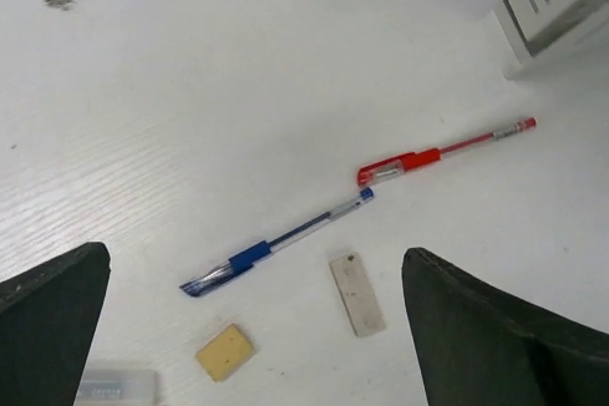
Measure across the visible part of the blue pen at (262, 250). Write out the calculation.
Real size ≈ 14.6 cm
Opposite edges: (187, 293), (370, 189)
Apparent size = sqrt((370 - 187)^2 + (293 - 189)^2) = 210 px
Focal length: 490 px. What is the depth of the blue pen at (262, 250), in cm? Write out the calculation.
Depth = focal length * real size / apparent size = 490 * 14.6 / 210 = 34.1 cm
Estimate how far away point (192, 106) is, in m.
0.353
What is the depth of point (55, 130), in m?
0.341
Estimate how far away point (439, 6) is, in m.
0.386
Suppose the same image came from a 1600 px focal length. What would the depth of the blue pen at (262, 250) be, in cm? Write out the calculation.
Depth = focal length * real size / apparent size = 1600 * 14.6 / 210 = 111.2 cm
